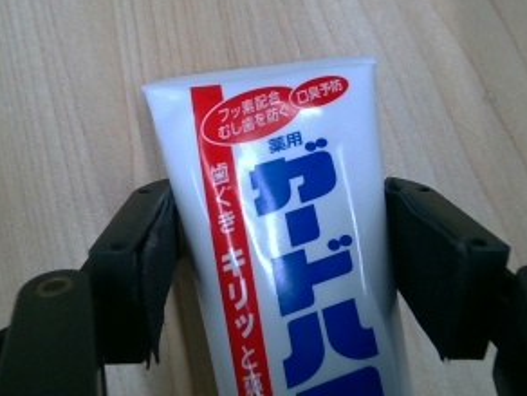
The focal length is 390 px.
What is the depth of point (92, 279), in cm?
6.3
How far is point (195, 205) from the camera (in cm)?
8.3
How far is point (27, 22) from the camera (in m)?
0.110
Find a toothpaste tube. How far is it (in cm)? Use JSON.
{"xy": [266, 129], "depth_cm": 9.2}
